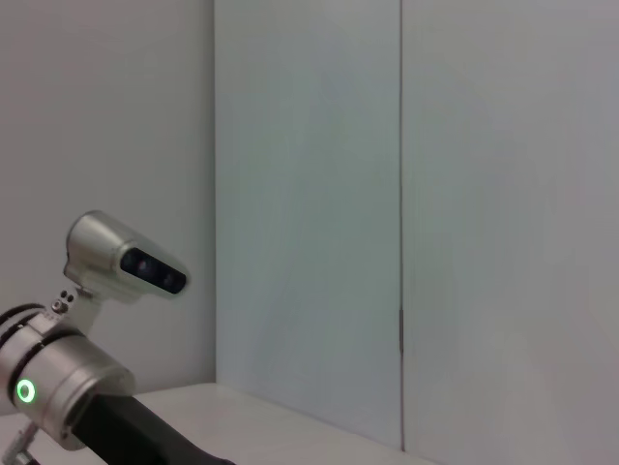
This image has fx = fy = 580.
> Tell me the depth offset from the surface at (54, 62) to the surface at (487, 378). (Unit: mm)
-192 mm
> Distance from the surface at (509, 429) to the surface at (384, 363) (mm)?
166 mm
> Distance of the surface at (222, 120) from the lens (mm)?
944 mm
